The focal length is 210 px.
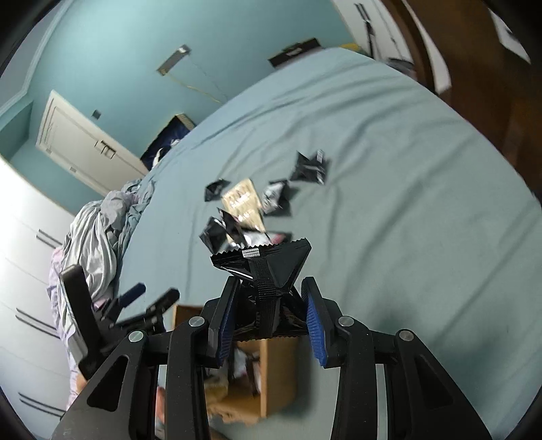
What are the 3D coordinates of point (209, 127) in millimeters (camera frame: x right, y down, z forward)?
(-260, -429, 784)

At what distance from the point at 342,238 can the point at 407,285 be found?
0.107m

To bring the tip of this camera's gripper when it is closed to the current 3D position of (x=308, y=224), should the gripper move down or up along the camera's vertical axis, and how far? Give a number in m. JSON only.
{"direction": "up", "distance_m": 0.043}

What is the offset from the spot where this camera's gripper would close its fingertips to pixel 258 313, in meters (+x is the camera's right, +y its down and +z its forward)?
(-0.007, 0.006, -0.029)

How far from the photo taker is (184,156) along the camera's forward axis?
0.792 meters

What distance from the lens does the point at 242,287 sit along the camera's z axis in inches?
4.17

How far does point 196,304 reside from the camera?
1.191ft

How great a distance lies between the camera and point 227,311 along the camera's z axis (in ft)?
0.275

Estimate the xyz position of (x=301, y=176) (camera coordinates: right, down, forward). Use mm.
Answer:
(53, -91, 353)

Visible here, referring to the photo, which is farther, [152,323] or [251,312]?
[152,323]

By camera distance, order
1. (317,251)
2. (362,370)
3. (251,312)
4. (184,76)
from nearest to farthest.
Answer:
(362,370) → (251,312) → (317,251) → (184,76)

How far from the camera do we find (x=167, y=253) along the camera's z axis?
50.6 centimetres

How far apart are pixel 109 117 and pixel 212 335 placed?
239.3 centimetres

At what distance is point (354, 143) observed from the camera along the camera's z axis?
0.324 meters

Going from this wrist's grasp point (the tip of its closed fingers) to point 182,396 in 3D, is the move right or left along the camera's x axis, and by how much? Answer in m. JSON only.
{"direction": "left", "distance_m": 0.025}

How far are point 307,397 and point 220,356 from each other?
21.7 cm

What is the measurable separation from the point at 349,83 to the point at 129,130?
6.961 feet

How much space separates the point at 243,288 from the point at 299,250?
3.7cm

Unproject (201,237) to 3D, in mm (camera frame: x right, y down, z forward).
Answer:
(-142, 17, 411)

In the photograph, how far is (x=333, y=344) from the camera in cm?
6.6

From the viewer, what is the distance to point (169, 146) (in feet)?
5.593

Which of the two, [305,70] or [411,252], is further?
[305,70]

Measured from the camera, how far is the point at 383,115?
1.024ft

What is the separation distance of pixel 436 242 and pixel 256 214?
29.1 centimetres

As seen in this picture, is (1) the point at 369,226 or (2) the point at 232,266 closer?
(2) the point at 232,266

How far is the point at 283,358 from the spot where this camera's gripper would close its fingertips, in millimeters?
128

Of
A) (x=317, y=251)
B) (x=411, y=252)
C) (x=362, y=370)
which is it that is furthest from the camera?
(x=317, y=251)
